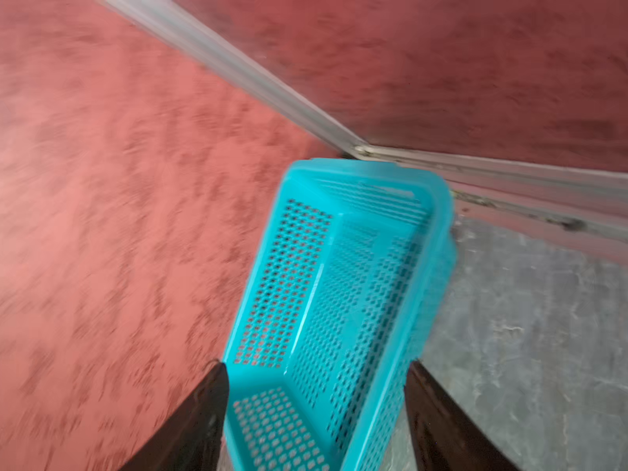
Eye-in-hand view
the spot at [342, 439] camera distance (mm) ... 332
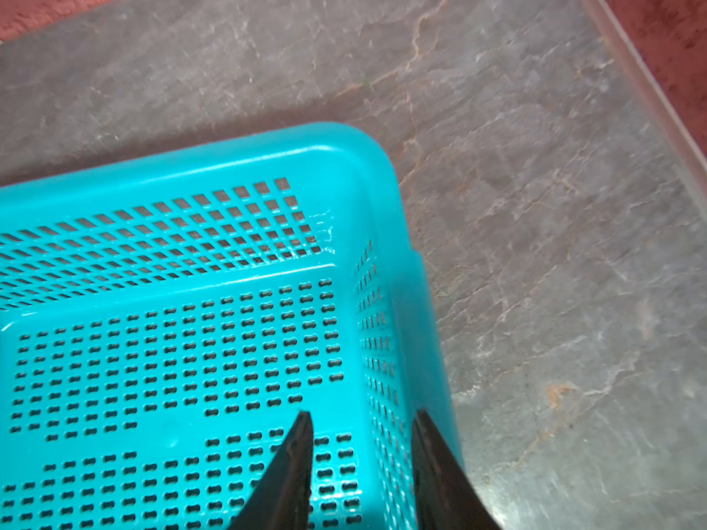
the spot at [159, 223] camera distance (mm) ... 176
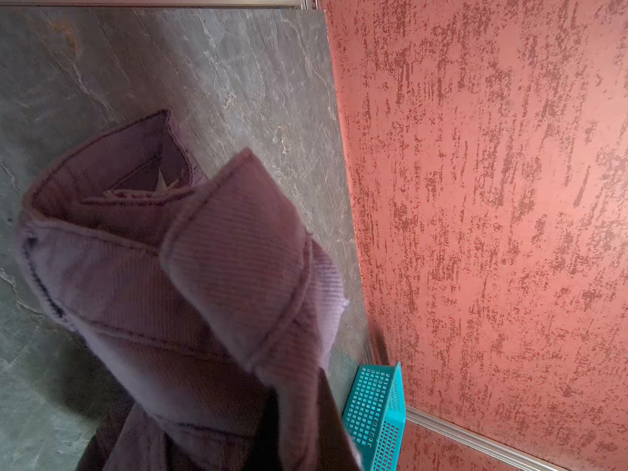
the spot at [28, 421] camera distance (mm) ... 162
